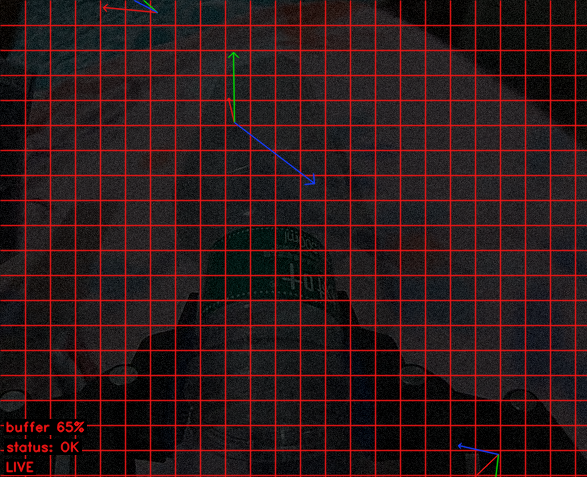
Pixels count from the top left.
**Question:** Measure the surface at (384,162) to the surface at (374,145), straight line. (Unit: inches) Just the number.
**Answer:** 0.7

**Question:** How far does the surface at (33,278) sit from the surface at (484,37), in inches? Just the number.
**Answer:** 23.2

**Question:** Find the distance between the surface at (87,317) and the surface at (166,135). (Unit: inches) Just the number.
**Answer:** 6.6

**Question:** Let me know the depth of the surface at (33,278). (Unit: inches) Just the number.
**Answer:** 8.5

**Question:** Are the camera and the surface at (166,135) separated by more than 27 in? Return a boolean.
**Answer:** false

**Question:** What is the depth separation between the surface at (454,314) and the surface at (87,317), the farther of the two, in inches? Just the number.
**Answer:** 1.4

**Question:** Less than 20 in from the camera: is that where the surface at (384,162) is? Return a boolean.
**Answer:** true

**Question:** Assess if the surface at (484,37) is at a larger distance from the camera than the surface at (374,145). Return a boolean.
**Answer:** true

